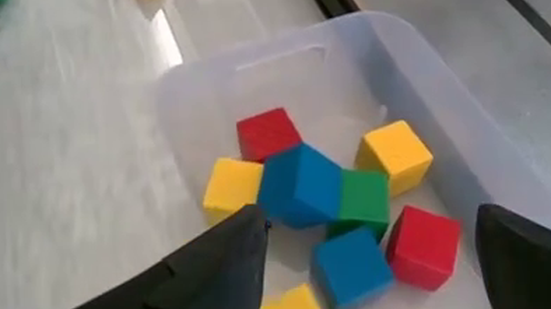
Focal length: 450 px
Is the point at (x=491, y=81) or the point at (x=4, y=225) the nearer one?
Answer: the point at (x=4, y=225)
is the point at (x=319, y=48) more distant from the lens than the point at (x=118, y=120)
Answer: no
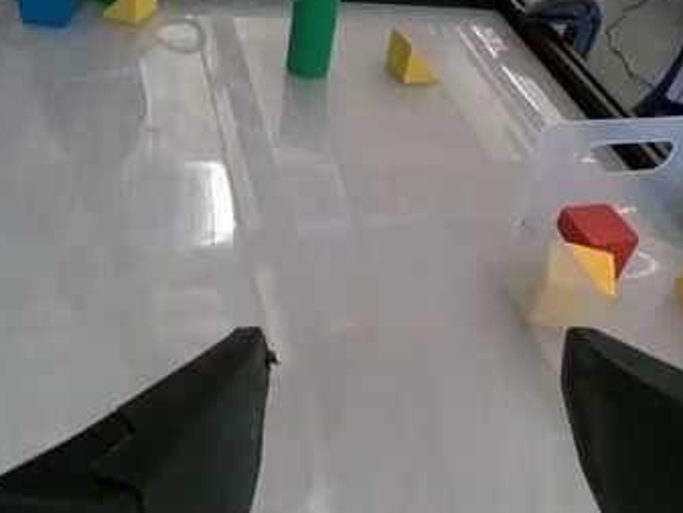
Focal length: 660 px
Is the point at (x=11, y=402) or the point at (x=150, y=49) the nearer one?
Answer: the point at (x=11, y=402)
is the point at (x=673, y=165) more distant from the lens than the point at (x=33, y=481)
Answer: yes
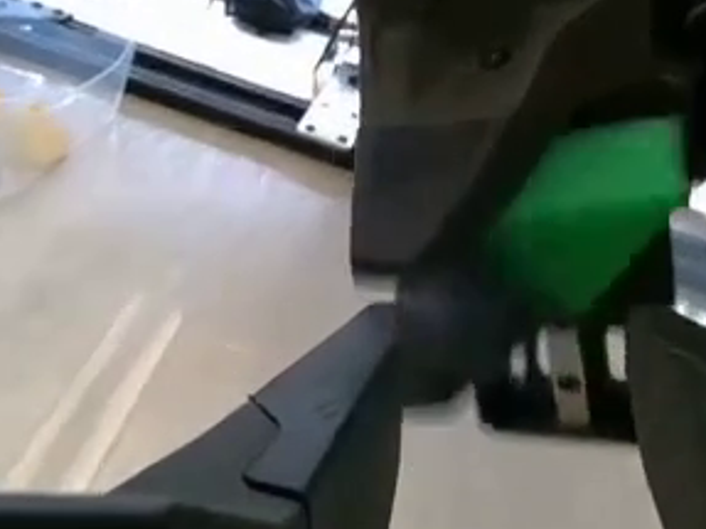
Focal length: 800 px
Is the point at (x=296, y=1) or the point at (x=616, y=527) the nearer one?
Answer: the point at (x=616, y=527)
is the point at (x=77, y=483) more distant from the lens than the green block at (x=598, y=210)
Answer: yes
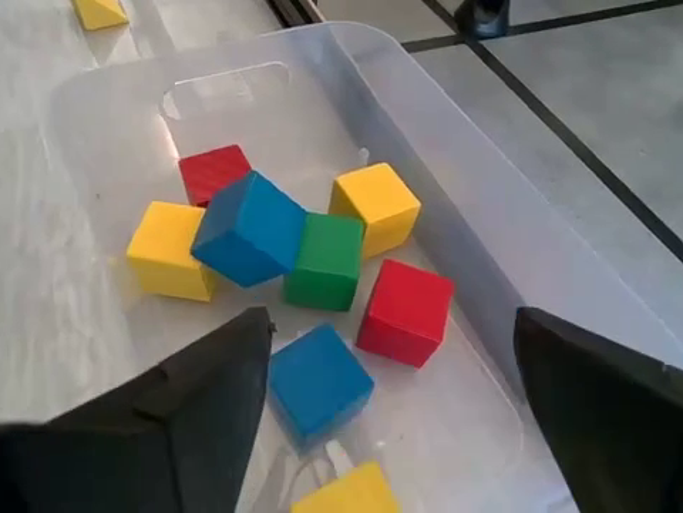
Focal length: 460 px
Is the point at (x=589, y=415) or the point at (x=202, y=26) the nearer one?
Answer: the point at (x=589, y=415)
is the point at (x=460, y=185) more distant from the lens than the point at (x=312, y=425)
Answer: yes
